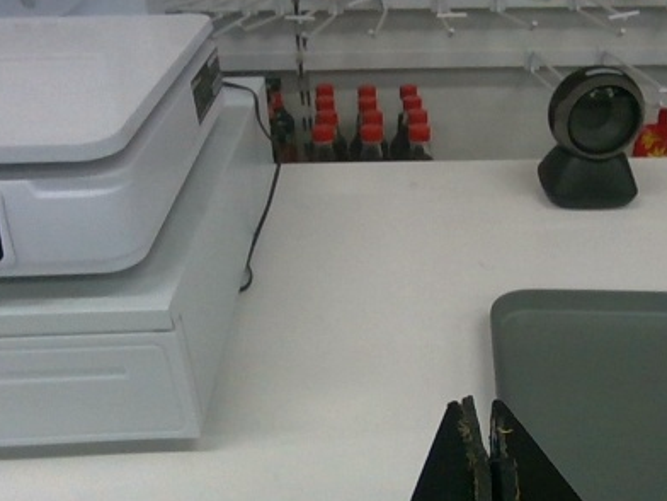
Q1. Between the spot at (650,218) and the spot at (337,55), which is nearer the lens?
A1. The spot at (650,218) is closer.

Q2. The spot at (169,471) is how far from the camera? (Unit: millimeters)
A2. 410 millimetres or so.

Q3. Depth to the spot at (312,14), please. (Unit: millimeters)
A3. Roughly 1130 millimetres.

